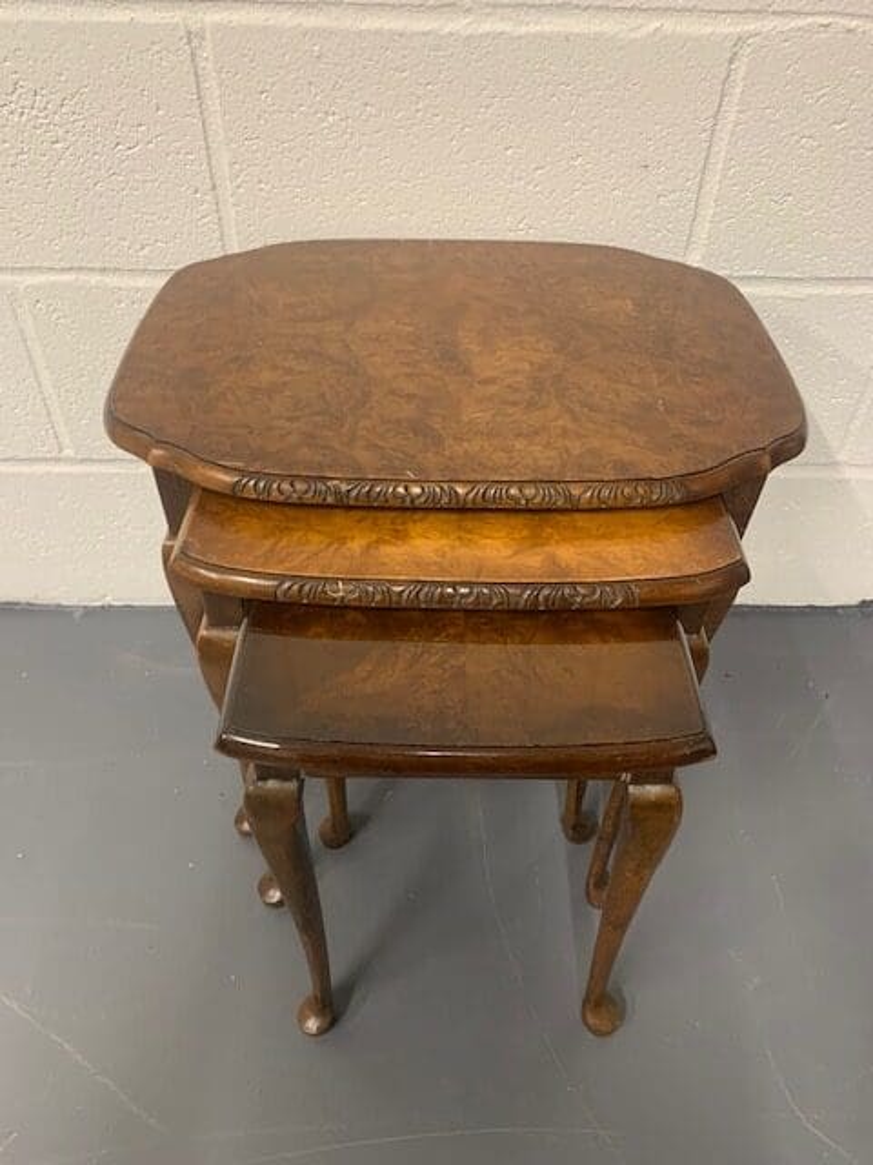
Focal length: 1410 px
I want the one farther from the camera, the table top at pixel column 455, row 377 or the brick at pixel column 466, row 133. brick
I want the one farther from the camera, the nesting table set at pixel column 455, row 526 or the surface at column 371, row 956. surface at column 371, row 956
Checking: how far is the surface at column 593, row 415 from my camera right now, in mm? 1036
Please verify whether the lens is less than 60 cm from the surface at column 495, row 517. no
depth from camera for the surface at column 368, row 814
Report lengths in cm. 150.2
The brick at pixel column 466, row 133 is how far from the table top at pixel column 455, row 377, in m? 0.345
